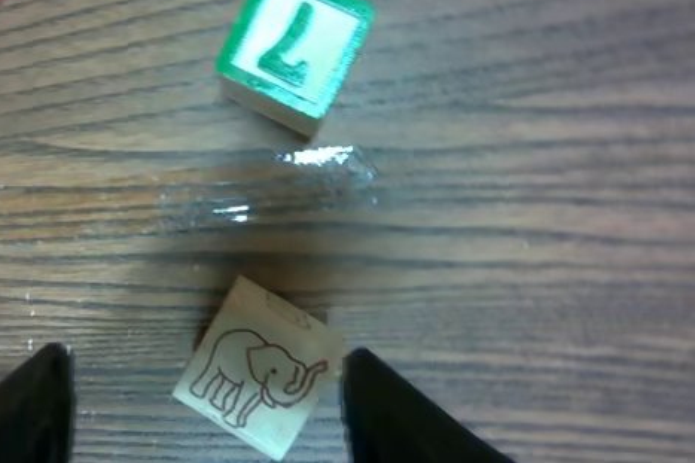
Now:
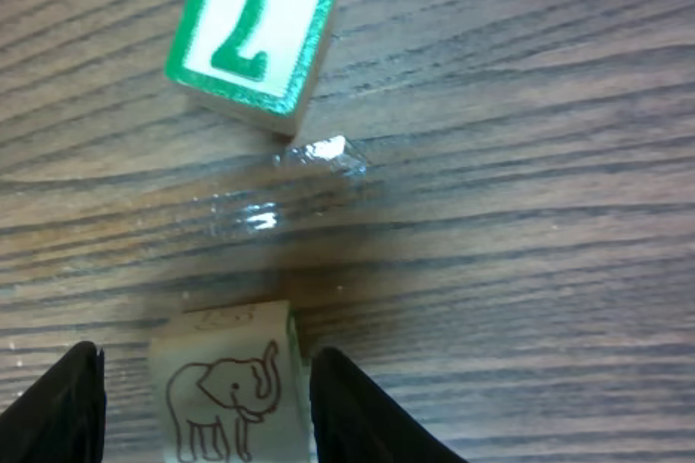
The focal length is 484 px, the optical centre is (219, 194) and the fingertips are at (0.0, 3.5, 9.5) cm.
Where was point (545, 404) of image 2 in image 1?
[496, 396]
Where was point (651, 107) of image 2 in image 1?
[619, 154]
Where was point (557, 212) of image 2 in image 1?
[530, 233]
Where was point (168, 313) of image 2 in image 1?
[178, 282]
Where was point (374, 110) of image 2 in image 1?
[385, 124]
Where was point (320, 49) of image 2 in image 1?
[351, 65]
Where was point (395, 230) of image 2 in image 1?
[391, 232]
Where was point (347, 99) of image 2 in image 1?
[363, 111]
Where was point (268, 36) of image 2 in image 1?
[310, 48]
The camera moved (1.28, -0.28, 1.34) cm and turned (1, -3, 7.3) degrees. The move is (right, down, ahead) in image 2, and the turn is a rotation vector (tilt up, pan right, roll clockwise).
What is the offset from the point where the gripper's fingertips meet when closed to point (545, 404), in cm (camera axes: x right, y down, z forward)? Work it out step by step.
Match in image 1: (496, 396)
Lens distortion: small
With the camera's turn undone = (496, 396) rotated by (-1, 3, -7.3) degrees = (558, 373)
Disparity in y = 373 - 404 = -31 px
Pixels from centre = 373 - 194 = 179 px
Depth = (focal length · move down - pixels from centre · move ahead) / disparity = (484 · (-0.28) - 179 · 1.34) / (-31) = (-135.52 - 239.86) / (-31) = -375.38 / (-31) = 12.1 cm
Right of the camera ≈ 8.3 cm
Down from the camera ≈ 5.3 cm
From the fingertips = (right, down, depth) - fingertips = (8.3, 5.3, 12.1) - (0.0, 3.5, 9.5) = (8.3, 1.8, 2.6) cm
Between the fingers? no
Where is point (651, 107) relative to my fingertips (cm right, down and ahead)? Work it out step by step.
Match in image 1: (619, 154)
Lens distortion: small
With the camera's turn undone = (619, 154) rotated by (-1, 3, -7.3) degrees = (654, 106)
Disparity in x = 654 - 651 = 3 px, too small to triangulate
Depth ≈ 11.3 cm
Right of the camera = (x - centre x) · depth / focal length = (651 - 219) · 11.3 / 484 = 10.1 cm
Down from the camera = (y - centre y) · depth / focal length = (107 - 194) · 11.3 / 484 = -2.0 cm
From the fingertips = (right, down, depth) - fingertips = (10.1, -2.0, 11.3) - (0.0, 3.5, 9.5) = (10.1, -5.5, 1.8) cm
Between the fingers? no
